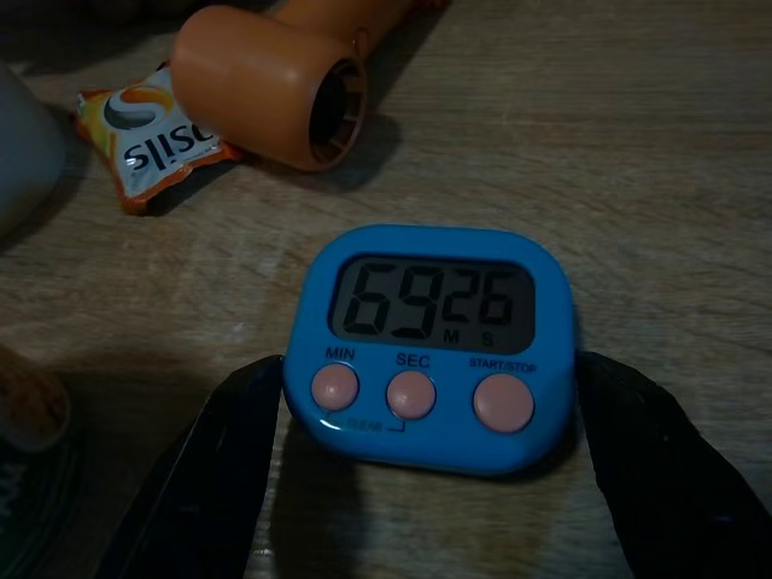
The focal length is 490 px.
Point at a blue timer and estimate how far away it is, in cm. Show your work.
Pixel: (428, 345)
Edge pixels: (294, 329), (573, 364)
Apparent span = √((573 − 294)² + (364 − 329)²) = 281 px
True span ≈ 6.4 cm
Distance = focal length × true span ÷ apparent span = 490 × 6.4 ÷ 281 = 11.2 cm
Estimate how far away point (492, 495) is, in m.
0.114
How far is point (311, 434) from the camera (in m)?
0.109
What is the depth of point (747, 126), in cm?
15.9
